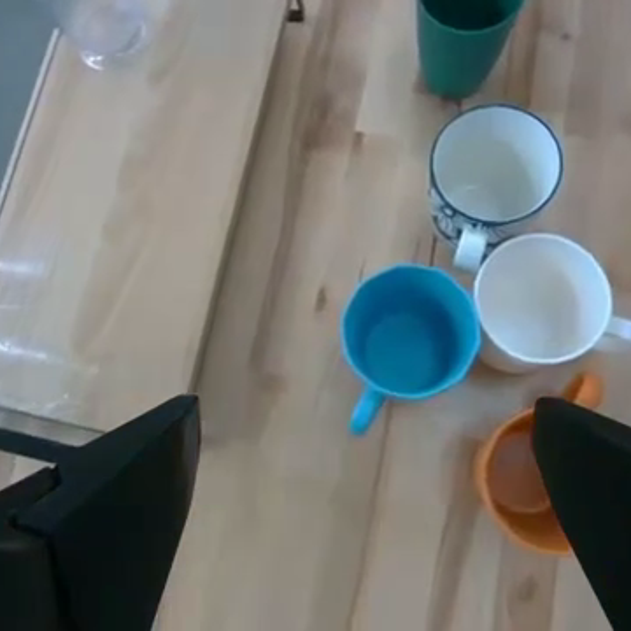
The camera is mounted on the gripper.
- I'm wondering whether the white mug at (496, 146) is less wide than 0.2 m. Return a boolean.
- true
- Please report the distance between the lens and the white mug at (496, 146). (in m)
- Roughly 0.390 m.
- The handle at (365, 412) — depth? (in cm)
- 36.8 cm from the camera.
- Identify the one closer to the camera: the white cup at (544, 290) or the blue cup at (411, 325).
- The white cup is nearer the lens.
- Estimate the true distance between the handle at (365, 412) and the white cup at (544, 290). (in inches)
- Estimated: 5.7 in.
